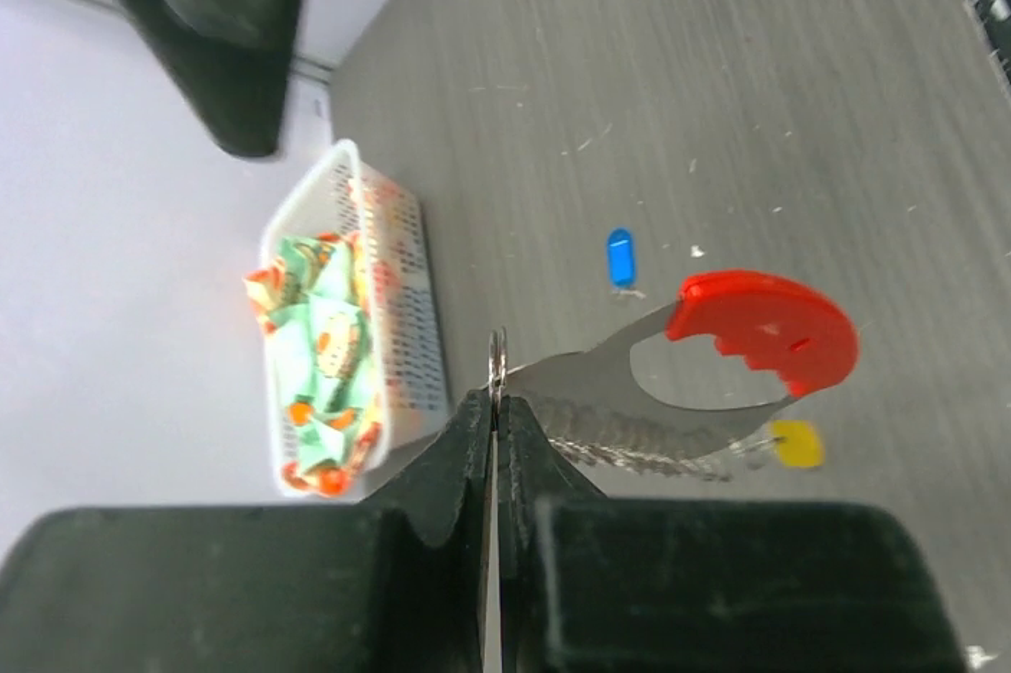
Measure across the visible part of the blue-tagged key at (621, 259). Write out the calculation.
True size ≈ 5.0 cm
Edge pixels: (621, 227), (621, 289)
Apparent size = 289 − 227 = 62 px
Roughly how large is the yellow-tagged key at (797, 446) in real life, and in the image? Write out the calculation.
True size ≈ 2.9 cm
Edge pixels: (797, 420), (797, 468)
Apparent size = 468 − 420 = 48 px
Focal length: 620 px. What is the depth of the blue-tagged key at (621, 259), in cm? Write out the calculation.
Distance = focal length × true size ÷ apparent size = 620 × 5.0 ÷ 62 = 50.0 cm
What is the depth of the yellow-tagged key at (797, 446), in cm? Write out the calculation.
Distance = focal length × true size ÷ apparent size = 620 × 2.9 ÷ 48 = 37.5 cm
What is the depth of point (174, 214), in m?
0.768
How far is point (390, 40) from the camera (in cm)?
81.5
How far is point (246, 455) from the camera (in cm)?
73.5
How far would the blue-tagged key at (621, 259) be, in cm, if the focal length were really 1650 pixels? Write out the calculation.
Distance = focal length × true size ÷ apparent size = 1650 × 5.0 ÷ 62 = 133.1 cm
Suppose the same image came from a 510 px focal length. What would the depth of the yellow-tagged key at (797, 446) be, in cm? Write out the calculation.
Distance = focal length × true size ÷ apparent size = 510 × 2.9 ÷ 48 = 30.8 cm
